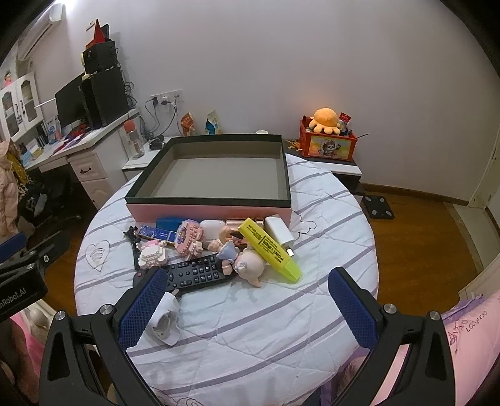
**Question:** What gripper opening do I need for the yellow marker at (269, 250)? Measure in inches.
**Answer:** Roughly 1.0 inches.

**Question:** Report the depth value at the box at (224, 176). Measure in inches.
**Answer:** Roughly 15.9 inches.

